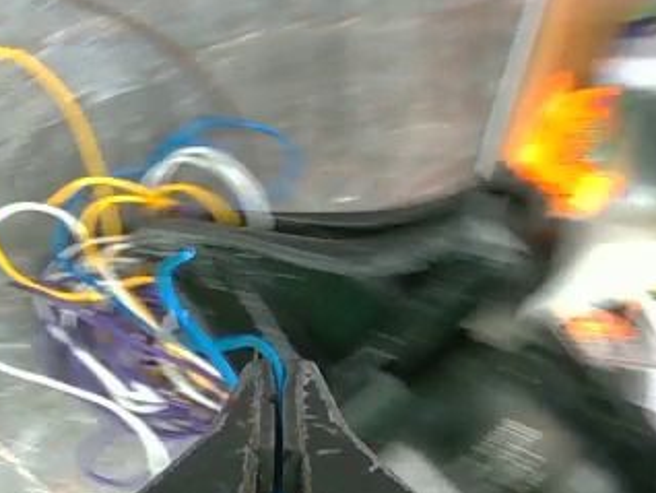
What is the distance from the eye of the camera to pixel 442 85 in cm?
45.4

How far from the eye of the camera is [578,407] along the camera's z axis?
0.224 meters

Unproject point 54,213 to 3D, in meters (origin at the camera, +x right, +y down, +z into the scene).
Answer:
(-0.092, -0.011, 0.267)

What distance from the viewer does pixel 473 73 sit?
1.575ft

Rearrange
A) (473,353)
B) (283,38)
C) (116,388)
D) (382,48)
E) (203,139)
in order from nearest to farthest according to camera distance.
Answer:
(473,353) → (116,388) → (203,139) → (283,38) → (382,48)

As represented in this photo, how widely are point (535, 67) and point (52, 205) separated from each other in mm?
349

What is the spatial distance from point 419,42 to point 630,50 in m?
0.235

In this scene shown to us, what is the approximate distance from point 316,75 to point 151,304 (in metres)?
0.150

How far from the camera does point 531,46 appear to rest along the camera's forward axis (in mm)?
520

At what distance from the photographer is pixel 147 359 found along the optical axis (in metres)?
0.284

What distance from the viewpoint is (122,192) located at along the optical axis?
0.287 meters

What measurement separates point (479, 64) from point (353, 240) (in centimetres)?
27.9

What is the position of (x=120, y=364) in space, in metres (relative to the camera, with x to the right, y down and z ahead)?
(-0.074, 0.042, 0.283)

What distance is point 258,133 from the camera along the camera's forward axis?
342mm

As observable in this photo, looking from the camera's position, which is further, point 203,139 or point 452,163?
point 452,163

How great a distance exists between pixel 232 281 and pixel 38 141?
0.265 feet

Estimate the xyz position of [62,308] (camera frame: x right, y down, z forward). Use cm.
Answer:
(-9.0, 2.1, 27.0)

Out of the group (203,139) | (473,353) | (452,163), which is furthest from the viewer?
(452,163)

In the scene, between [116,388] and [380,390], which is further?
[116,388]

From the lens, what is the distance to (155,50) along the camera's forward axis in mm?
299

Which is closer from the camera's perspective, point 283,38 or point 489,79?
point 283,38

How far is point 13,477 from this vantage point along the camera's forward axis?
0.845 ft

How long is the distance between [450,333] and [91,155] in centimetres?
14.1
